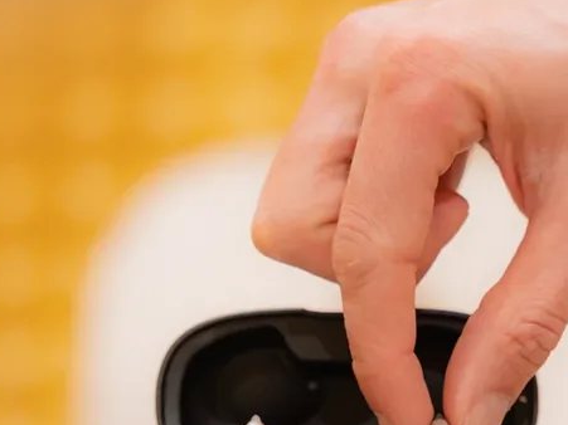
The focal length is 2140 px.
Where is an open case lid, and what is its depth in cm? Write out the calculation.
Position in the image: (304, 397)
Edge pixels: (160, 387), (537, 414)
Size in pixels = √((537 − 160)² + (414 − 387)²) = 378 px
Real size ≈ 8.5 cm
Depth = focal length × real size ÷ size in pixels = 2140 × 8.5 ÷ 378 = 48.1 cm
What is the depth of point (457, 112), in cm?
44.9
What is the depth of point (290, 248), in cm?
46.3
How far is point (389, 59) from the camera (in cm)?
44.7
